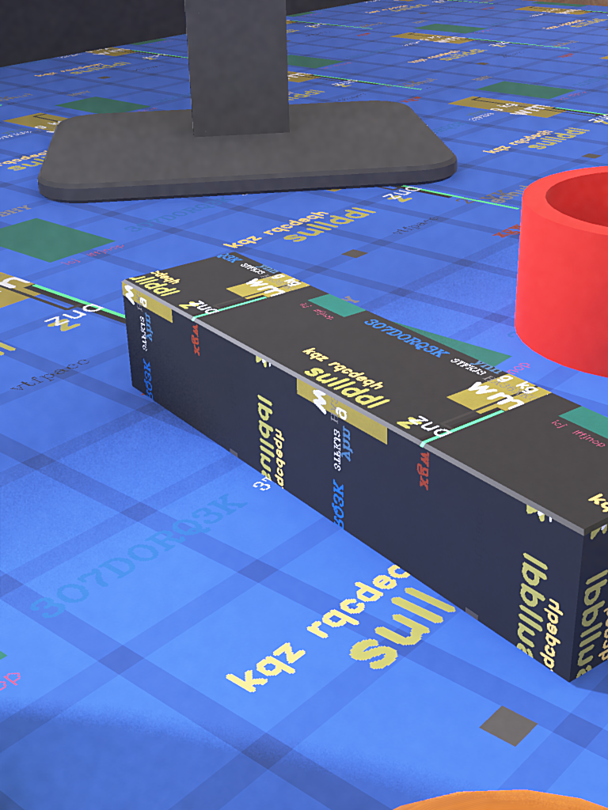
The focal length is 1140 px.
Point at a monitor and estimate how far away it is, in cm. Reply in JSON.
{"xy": [240, 128], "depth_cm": 65.5}
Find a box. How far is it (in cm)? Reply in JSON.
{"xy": [393, 444], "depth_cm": 26.7}
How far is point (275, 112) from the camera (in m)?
0.653
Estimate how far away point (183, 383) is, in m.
0.346
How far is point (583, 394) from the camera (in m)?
0.365
